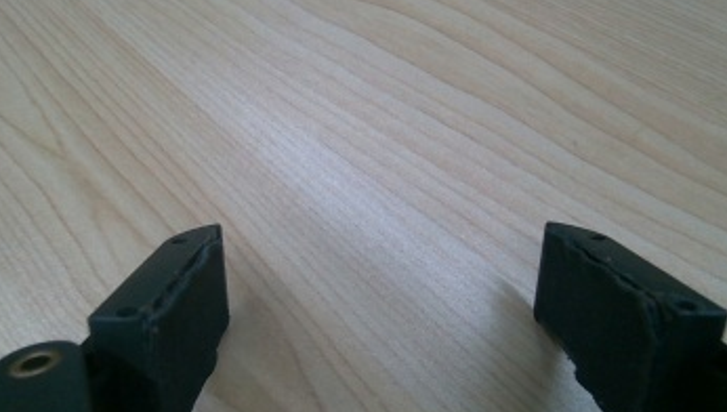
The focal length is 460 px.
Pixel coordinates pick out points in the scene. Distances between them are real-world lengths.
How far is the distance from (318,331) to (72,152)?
86 millimetres

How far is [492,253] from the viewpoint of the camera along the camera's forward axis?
4.54 inches

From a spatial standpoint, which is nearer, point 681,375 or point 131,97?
point 681,375

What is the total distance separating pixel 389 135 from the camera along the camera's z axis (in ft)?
0.44

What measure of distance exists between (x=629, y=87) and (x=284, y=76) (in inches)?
4.26

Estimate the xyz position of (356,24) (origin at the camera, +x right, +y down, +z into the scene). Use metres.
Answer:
(-0.003, -0.062, 0.157)

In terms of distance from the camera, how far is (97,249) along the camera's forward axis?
0.362 ft

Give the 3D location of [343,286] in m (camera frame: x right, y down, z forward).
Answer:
(-0.005, 0.019, 0.109)

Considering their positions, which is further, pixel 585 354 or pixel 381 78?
pixel 381 78

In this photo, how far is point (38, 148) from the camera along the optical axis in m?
0.12

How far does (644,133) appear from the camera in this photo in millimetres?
138

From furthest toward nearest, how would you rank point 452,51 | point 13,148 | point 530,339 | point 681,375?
point 452,51 → point 13,148 → point 530,339 → point 681,375

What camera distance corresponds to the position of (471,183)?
0.413 ft

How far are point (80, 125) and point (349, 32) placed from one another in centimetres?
8.9

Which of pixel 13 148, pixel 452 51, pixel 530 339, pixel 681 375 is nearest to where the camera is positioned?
pixel 681 375

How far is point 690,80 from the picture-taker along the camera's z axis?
15.0cm

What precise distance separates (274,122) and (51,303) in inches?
2.89

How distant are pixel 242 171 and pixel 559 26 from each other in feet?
0.39

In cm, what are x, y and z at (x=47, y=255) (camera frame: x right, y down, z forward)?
(-7.8, 1.2, 10.9)

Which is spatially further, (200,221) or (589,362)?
(200,221)

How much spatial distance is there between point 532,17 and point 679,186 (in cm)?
7.5

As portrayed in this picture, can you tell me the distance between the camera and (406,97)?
14.1cm

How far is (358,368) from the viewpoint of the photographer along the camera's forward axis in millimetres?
99
